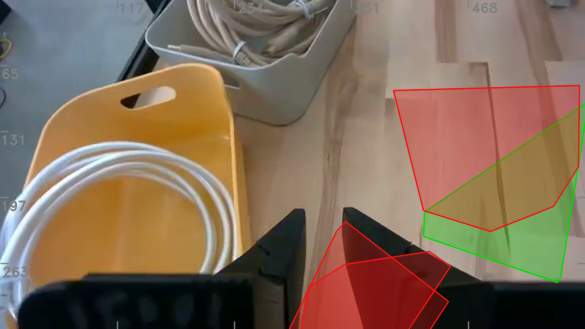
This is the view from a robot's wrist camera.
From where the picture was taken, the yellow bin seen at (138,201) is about 0.266 m away.
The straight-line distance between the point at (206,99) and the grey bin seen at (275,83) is 0.062 m.
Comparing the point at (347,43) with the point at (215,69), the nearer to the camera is the point at (215,69).
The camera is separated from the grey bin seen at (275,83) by 0.230 m.
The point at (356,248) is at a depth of 0.085 m.
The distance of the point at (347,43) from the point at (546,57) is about 0.176 m.
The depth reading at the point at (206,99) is 0.249 m.
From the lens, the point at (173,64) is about 0.246 m away.
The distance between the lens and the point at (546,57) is 0.255 m.
